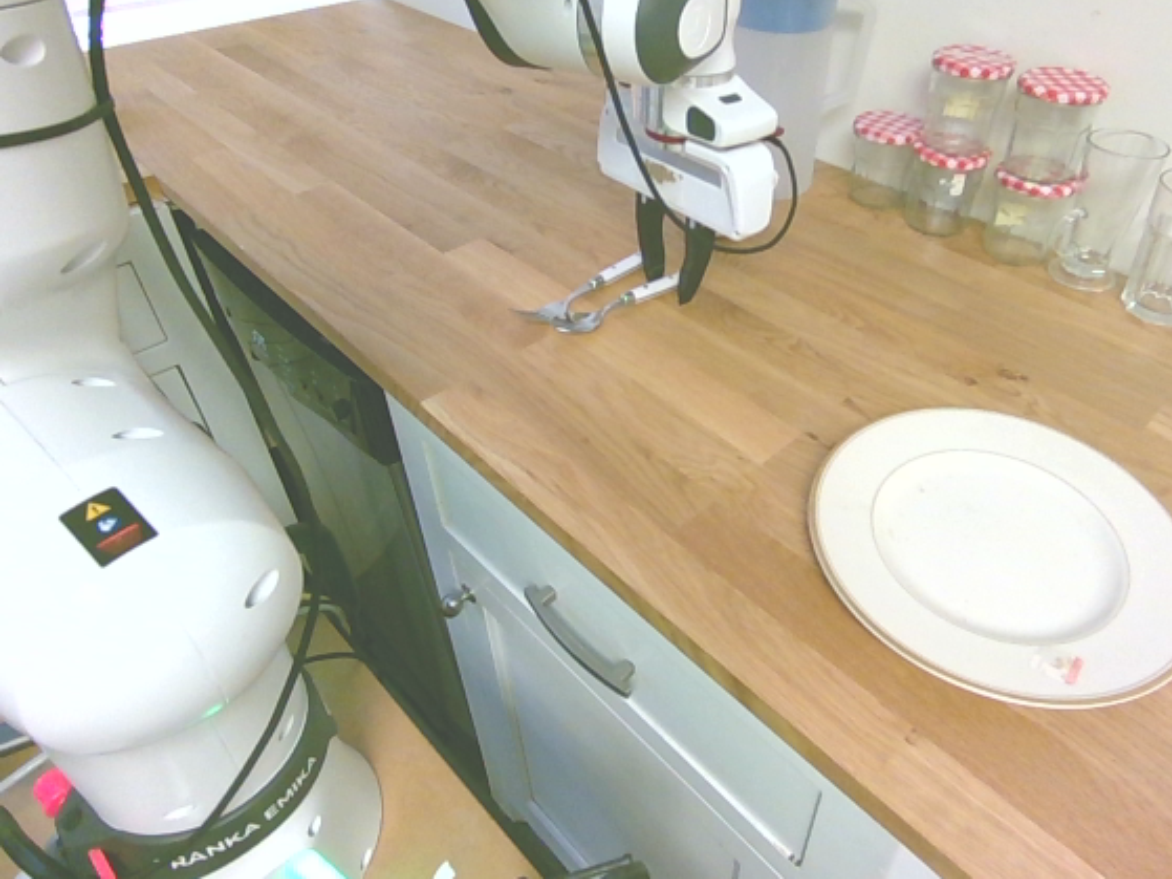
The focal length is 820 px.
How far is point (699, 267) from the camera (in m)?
0.77
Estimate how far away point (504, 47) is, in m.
0.61
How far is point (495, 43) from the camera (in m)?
0.61
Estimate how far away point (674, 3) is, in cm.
54.7
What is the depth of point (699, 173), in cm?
70.0
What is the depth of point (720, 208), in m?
0.69
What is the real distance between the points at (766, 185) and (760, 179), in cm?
1.0
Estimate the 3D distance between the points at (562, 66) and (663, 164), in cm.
14.9
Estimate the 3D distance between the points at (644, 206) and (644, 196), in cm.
1.0
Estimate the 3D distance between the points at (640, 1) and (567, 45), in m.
0.07
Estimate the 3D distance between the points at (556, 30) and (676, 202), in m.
0.20
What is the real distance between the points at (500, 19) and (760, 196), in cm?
24.0
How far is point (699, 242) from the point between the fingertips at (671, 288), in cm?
8.4
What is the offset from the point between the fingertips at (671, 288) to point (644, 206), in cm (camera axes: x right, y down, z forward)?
-2.6, -7.4, -3.2
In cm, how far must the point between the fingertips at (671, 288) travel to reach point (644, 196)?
9.4
